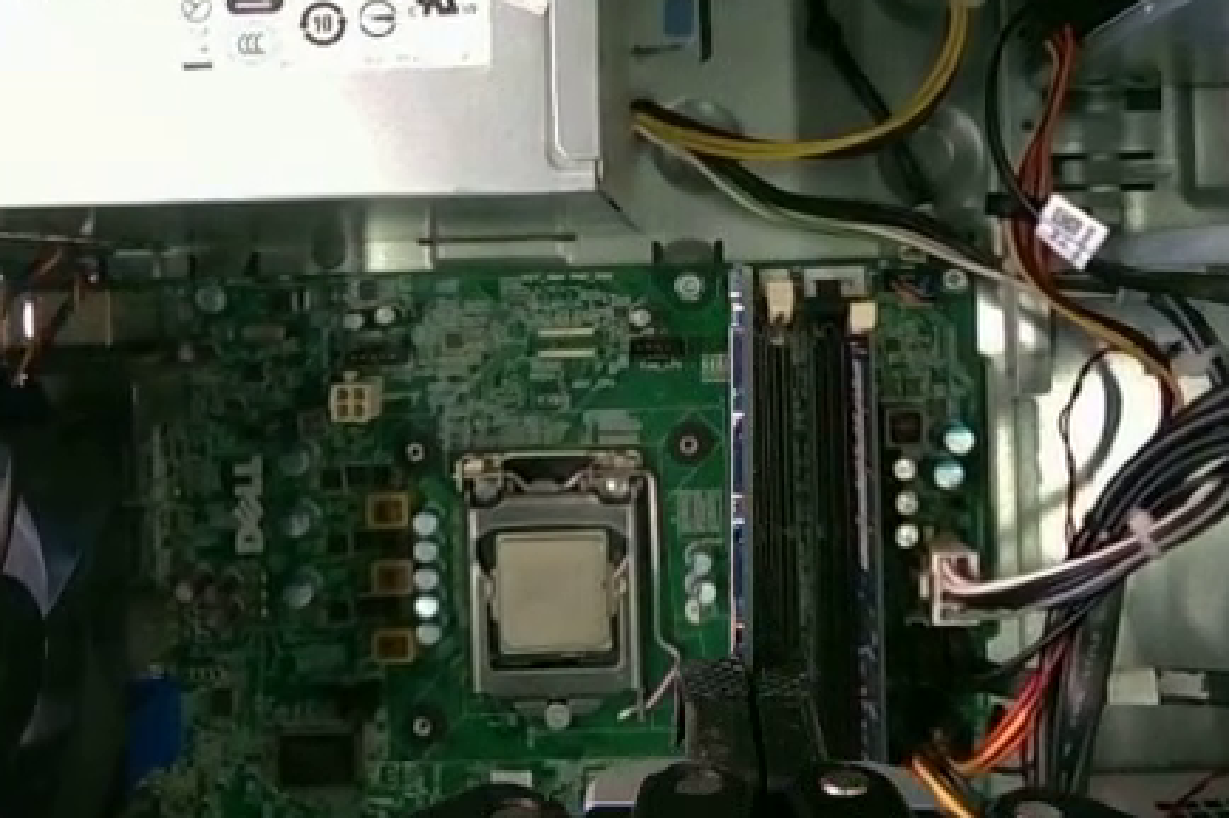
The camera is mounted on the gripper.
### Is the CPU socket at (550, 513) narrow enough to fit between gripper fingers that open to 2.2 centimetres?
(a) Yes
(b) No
(b)

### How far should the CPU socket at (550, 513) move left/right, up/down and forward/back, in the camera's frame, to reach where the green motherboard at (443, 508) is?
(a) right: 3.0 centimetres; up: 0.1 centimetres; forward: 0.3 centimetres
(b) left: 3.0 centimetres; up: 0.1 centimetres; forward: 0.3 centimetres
(b)

